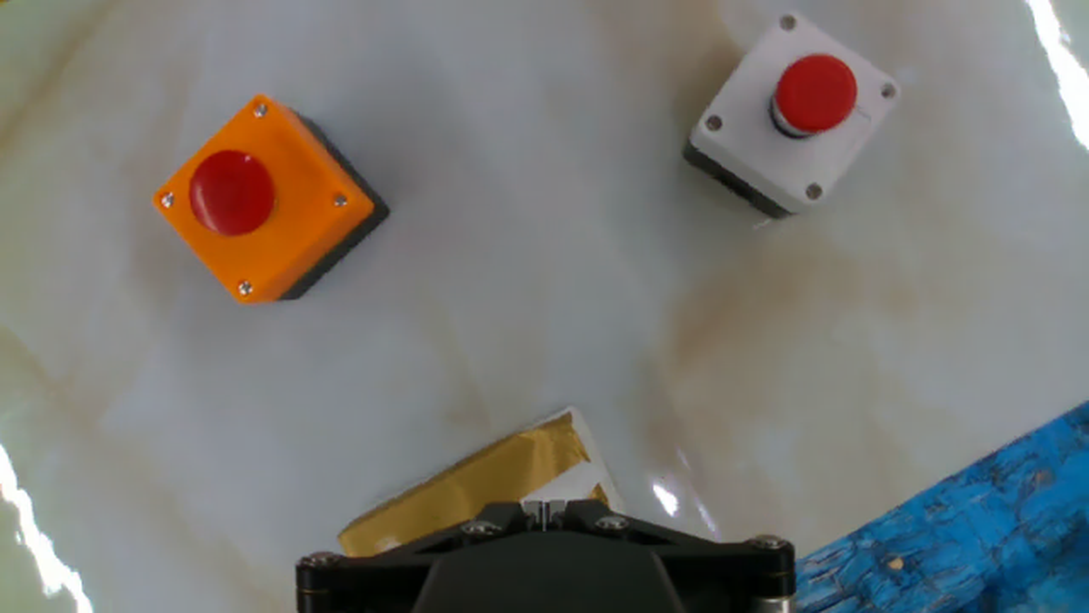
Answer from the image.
[INFO] the orange button seen at (264, 194) width estimate: 1.5 in.
[INFO] the orange button seen at (264, 194) → the grey-white button seen at (795, 116) length: 9.7 in.
